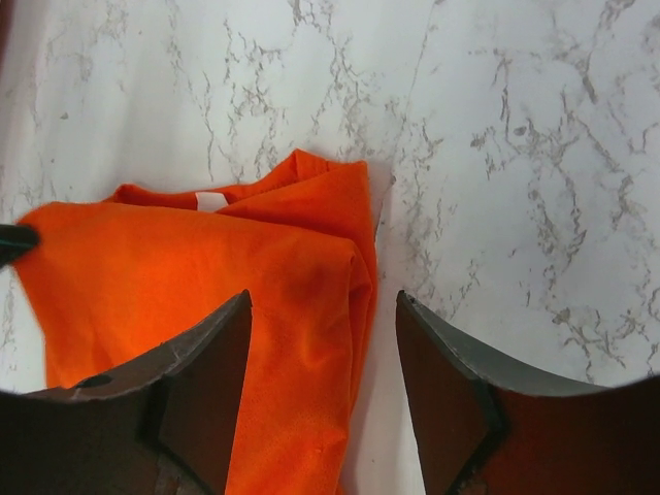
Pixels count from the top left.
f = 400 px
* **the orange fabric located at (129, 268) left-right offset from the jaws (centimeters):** 10 to the left
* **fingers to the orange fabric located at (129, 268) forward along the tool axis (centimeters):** 5
